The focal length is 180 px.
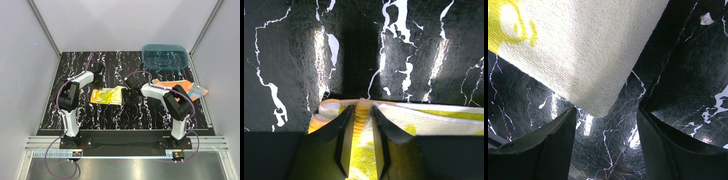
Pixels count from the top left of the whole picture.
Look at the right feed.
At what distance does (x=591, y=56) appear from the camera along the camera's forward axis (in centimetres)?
11.7

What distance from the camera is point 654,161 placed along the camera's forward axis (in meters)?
0.098

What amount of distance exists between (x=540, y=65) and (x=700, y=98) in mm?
116

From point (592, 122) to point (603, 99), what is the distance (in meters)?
0.061

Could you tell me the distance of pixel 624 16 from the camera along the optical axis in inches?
3.90

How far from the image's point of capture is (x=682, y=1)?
3.84 inches

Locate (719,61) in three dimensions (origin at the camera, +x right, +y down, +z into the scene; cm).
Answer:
(6.6, -1.7, 10.7)

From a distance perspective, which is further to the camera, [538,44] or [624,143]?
[624,143]

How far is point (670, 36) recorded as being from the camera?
110mm

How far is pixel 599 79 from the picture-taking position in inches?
4.78

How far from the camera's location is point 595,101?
0.130 m

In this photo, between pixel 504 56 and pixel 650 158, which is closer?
pixel 650 158

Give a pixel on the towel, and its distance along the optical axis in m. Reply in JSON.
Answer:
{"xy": [597, 36], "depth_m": 0.111}

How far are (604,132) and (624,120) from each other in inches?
1.17

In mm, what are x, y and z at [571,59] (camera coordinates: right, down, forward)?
(-25, -21, 124)

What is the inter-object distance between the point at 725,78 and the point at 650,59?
0.047m

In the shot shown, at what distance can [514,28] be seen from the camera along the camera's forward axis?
0.425 feet

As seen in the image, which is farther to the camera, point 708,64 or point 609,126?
point 609,126
